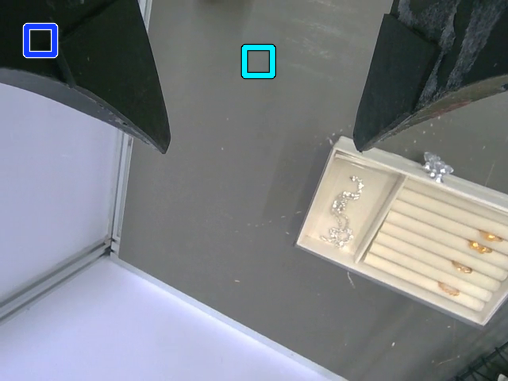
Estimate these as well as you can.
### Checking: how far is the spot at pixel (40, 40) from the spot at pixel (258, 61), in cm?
About 41.5 centimetres, straight-line.

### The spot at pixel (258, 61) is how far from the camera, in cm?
Close to 44.4 centimetres.

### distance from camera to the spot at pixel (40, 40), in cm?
6.1 centimetres or so.

